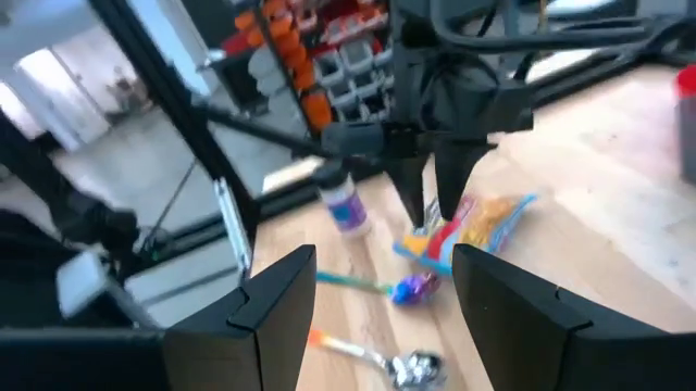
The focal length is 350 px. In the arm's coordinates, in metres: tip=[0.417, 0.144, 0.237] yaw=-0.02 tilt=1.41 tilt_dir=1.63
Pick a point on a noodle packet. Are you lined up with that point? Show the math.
Noodle packet: at (482, 224)
Going straight down, the gripper lands: below the image
Offset right in the image ~ 0.059 m
Offset up in the image ~ 0.222 m
Image right, in the arm's axes = (cos(yaw), sin(yaw)) = (cos(-0.02), sin(-0.02)) = (1.000, -0.020)
Image up, in the arm's axes = (-sin(yaw), cos(yaw)) = (0.020, 1.000)
Move = offset right * image right + offset up * image up = 0.059 * (1.000, -0.020) + 0.222 * (0.020, 1.000) = (0.063, 0.221) m
Goal = tip + move = (0.417, 0.144) + (0.063, 0.221) = (0.480, 0.365) m
Distance to move = sqrt(0.063**2 + 0.221**2) = 0.230 m
Lined up (within 0.02 m)? 0.230 >= 0.02, so no
